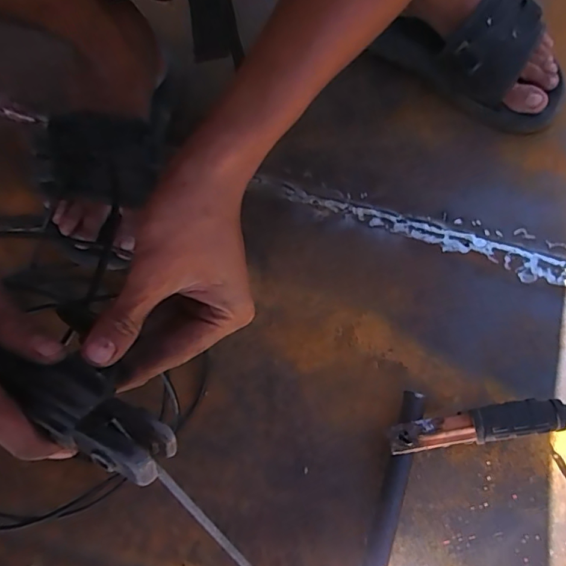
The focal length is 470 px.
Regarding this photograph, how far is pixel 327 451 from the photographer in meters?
0.406

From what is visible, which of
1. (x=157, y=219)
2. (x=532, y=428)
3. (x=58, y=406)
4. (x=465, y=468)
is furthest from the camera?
(x=465, y=468)

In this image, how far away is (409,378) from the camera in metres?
0.416

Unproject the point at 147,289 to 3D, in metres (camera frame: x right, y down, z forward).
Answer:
(-0.069, 0.006, 0.261)

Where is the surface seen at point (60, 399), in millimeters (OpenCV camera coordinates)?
(-105, 58, 236)

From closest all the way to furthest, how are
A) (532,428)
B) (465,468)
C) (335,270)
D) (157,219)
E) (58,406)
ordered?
1. (58,406)
2. (157,219)
3. (532,428)
4. (465,468)
5. (335,270)

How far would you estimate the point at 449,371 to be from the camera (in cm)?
41.3

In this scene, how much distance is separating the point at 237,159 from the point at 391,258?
0.235m

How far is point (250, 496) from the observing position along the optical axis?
40.2cm

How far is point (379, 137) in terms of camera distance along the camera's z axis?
1.711ft

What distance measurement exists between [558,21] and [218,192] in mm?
512

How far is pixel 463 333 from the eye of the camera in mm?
426

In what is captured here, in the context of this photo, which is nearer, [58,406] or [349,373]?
[58,406]

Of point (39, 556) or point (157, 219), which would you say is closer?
point (157, 219)

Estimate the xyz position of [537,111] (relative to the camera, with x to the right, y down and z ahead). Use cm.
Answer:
(27.0, -17.6, 48.5)

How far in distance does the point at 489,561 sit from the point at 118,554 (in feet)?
1.048

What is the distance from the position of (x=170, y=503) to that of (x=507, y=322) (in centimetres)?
35.2

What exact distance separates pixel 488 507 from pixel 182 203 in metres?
0.346

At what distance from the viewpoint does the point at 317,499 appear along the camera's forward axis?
0.390 m

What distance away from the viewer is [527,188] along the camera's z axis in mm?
477

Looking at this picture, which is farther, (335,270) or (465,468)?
(335,270)

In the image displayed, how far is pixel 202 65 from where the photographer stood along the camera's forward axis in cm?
58.6

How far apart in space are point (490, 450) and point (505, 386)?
6.1 centimetres
